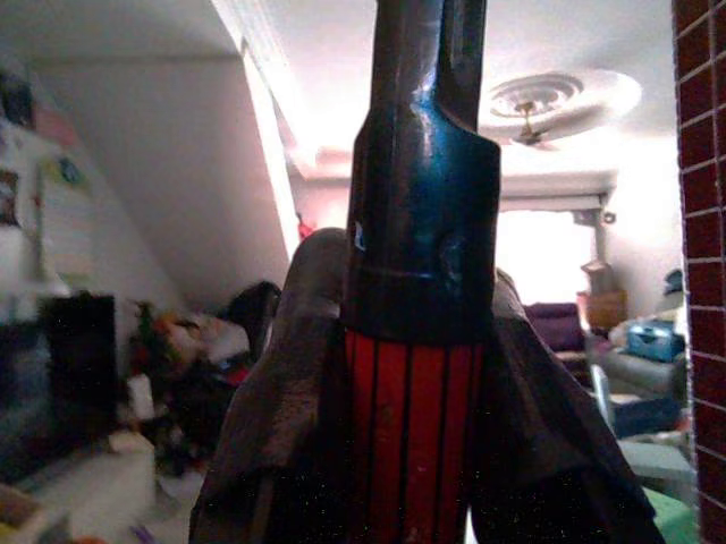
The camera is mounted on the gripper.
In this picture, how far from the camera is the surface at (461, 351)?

Somewhere near 6.0 cm.

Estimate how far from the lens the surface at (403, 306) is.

6.0 cm or so.

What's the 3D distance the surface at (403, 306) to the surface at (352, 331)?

About 0.9 cm, straight-line.

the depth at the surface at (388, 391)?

It's about 6.2 cm away.

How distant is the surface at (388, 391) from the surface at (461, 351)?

I get 1.1 cm.

